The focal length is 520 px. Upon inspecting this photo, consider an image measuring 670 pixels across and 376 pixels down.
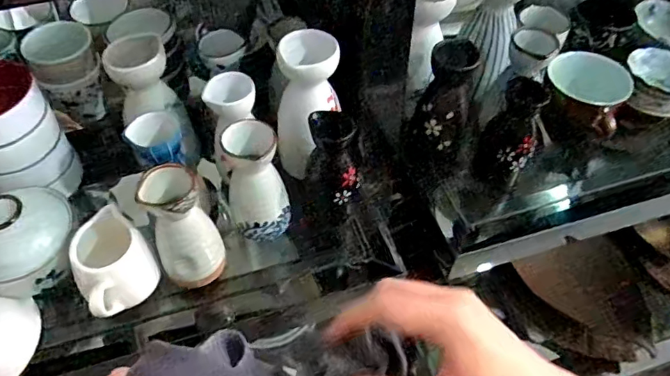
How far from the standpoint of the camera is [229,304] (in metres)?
0.631

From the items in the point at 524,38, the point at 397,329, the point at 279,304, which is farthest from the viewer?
the point at 279,304

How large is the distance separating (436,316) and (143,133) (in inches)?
12.70

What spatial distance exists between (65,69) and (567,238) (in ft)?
2.567

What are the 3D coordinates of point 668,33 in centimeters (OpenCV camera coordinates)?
(46.1, -21.5, 75.3)

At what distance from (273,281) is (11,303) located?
0.944 ft

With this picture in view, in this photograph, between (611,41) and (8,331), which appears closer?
(8,331)

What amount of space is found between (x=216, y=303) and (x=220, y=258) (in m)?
0.125

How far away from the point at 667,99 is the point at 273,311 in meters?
0.533

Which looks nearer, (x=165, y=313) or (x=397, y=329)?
(x=397, y=329)

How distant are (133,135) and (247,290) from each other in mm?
256

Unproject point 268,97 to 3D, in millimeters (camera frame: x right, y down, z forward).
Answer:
(-85, -116, 663)

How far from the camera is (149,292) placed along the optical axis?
0.495 m

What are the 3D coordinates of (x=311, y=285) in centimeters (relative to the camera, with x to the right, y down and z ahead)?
(-3.1, 12.4, 66.3)

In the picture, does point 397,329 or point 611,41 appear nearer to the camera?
point 397,329

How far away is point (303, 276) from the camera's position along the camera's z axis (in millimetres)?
662

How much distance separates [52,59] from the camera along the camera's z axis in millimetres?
595

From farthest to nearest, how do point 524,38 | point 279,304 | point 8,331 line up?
point 279,304
point 524,38
point 8,331

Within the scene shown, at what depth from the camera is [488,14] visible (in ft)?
2.020

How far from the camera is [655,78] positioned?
2.191ft

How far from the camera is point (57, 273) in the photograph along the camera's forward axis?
474 millimetres

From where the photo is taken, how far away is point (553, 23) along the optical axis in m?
0.664

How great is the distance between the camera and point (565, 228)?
87.7 cm
